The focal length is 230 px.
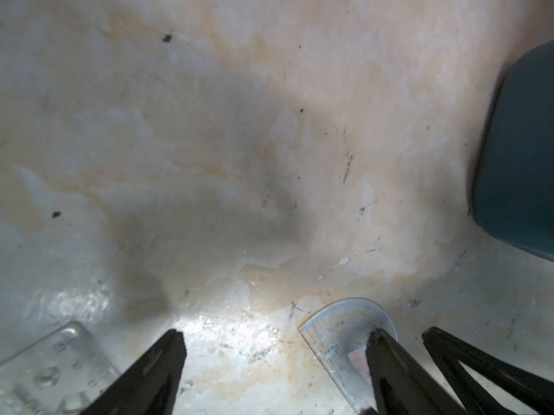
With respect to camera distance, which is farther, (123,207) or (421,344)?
(421,344)

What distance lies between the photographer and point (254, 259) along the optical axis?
0.123 metres

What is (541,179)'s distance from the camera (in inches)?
5.63

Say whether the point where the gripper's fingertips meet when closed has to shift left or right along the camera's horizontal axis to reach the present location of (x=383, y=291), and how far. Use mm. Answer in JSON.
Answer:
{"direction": "right", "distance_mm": 74}

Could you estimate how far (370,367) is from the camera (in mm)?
92

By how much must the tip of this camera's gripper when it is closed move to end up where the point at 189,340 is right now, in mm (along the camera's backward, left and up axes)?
(-19, 44, -11)

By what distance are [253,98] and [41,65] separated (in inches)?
3.08

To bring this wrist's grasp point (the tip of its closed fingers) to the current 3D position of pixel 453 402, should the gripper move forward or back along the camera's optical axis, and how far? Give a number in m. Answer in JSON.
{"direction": "back", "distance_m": 0.033}

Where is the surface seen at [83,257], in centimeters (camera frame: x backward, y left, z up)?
(-9.5, 7.8, -1.9)

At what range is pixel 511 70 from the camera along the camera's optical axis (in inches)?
6.92

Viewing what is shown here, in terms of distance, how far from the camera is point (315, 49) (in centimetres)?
12.1

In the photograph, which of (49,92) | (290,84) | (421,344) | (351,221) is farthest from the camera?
(421,344)

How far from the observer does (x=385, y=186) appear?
0.151 metres

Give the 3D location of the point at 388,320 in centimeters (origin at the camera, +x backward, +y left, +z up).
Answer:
(-16.8, -8.1, -7.7)

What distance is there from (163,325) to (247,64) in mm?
122

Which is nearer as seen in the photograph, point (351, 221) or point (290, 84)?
point (290, 84)

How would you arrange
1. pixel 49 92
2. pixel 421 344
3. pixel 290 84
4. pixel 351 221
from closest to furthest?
pixel 49 92
pixel 290 84
pixel 351 221
pixel 421 344

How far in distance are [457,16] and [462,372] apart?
0.693 ft

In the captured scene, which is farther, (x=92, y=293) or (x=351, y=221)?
(x=351, y=221)

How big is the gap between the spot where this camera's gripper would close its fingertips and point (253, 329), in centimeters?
3.7

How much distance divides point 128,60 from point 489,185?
0.769ft

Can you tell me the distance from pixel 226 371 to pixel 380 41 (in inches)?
7.69

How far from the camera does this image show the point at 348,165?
138 millimetres

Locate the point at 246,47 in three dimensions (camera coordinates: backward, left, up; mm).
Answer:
(-109, 14, 70)

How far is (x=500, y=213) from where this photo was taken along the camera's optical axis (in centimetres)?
16.6

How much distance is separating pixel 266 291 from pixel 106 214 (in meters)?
0.082

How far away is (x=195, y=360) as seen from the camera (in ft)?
0.382
